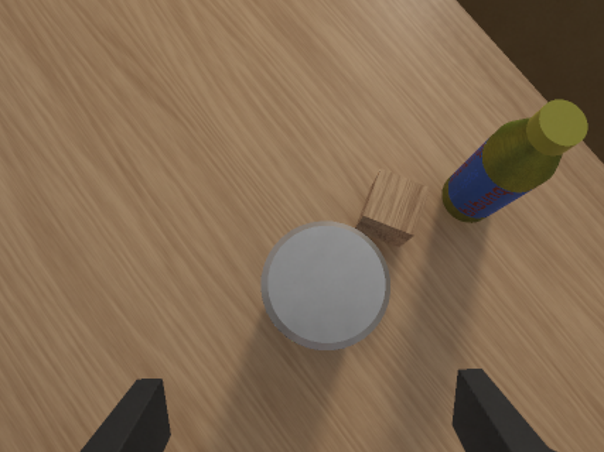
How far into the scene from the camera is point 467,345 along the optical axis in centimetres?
31.9

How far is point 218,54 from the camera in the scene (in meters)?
0.385

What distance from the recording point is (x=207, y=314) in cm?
32.0

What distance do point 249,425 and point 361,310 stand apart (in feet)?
0.503

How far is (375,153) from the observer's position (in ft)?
1.192

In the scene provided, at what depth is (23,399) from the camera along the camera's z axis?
0.983 ft

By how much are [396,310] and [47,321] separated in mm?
276

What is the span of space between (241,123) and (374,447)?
0.963ft

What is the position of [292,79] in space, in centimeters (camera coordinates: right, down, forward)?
(-0.8, -13.4, 38.0)

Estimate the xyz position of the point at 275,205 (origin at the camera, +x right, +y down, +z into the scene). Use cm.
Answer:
(-2.2, -1.7, 34.7)

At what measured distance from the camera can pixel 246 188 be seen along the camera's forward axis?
13.79 inches

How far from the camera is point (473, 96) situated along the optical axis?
1.256ft

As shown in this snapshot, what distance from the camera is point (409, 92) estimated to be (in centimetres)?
38.1
